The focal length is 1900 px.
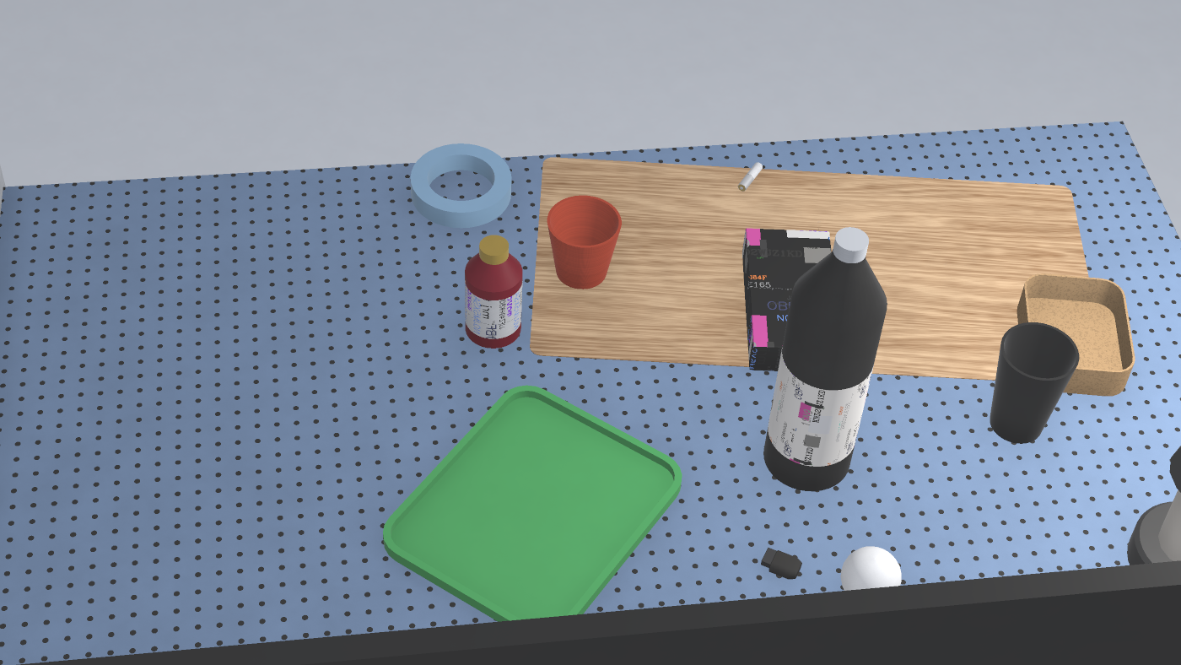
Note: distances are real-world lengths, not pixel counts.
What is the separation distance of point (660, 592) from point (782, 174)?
1.993ft

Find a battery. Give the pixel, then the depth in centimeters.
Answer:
(750,176), 218.3 centimeters

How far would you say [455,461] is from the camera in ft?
6.215

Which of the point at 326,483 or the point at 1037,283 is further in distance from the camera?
the point at 1037,283

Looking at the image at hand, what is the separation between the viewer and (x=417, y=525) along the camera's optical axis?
1.839 m

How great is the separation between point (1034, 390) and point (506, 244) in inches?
21.51

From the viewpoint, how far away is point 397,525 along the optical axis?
1838 millimetres

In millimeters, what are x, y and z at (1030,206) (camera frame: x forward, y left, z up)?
(2186, -506, 145)

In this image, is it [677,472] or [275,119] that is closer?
[677,472]

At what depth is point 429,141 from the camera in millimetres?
3424

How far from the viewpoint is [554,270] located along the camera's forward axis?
6.830 feet

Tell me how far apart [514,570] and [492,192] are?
1.634ft

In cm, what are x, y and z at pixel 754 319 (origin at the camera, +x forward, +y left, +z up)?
(199.3, -17.2, 1.4)

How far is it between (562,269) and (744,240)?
8.18 inches

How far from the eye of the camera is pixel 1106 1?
3.795 meters

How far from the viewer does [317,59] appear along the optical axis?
356.3 cm

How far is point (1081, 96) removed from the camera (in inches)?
141.44
